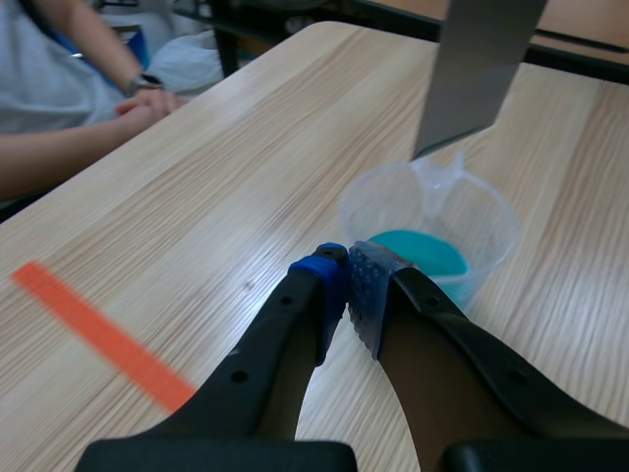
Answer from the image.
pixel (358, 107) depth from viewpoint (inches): 17.1
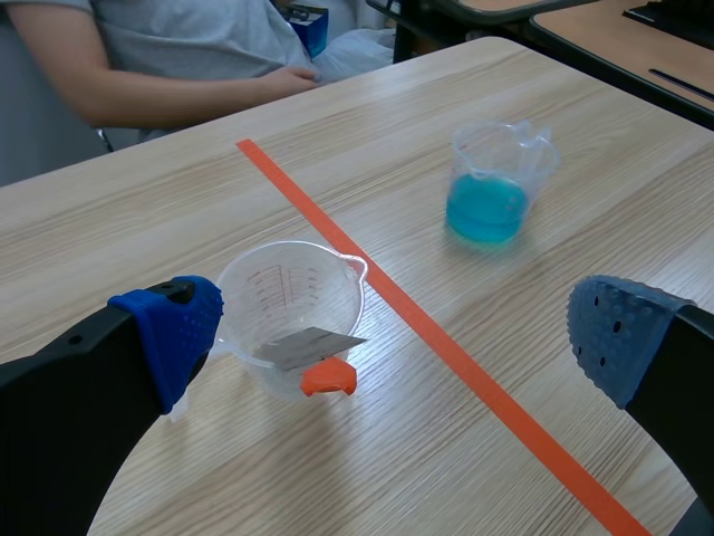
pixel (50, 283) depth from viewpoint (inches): 14.8
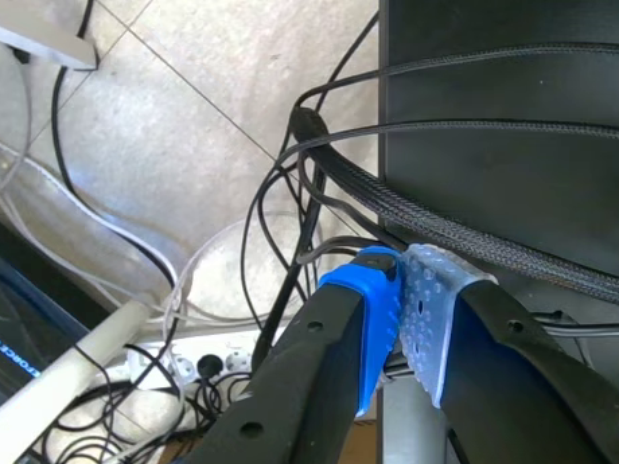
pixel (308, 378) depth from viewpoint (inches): 2.8
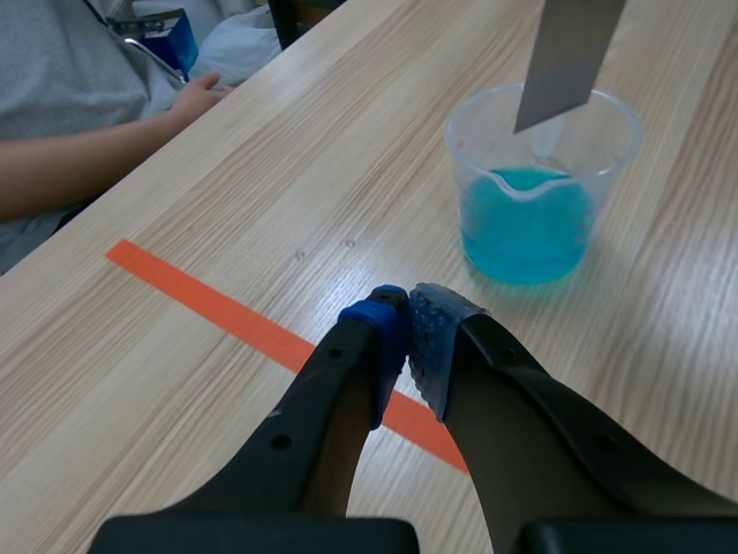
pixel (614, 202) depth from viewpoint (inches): 11.9
